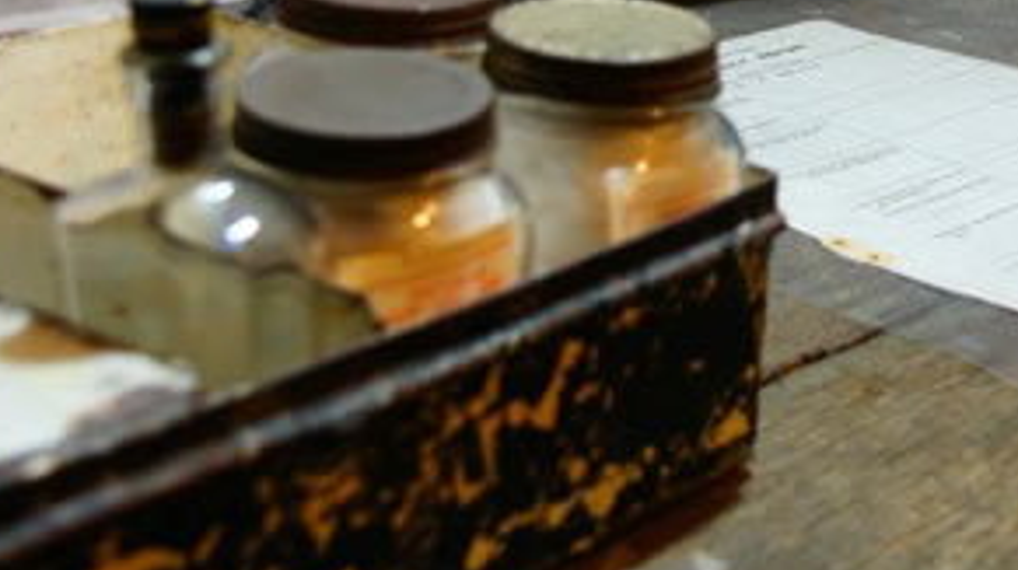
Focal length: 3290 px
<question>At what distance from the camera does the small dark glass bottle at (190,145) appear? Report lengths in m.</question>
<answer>around 0.812 m</answer>
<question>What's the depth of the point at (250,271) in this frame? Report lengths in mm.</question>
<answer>around 795 mm</answer>
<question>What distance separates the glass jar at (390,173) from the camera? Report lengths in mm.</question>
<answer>around 796 mm</answer>
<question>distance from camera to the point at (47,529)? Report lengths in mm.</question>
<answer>around 732 mm</answer>
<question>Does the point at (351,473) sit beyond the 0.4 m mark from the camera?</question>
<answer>yes</answer>
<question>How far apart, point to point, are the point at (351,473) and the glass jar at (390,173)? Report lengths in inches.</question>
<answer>around 2.9 in</answer>
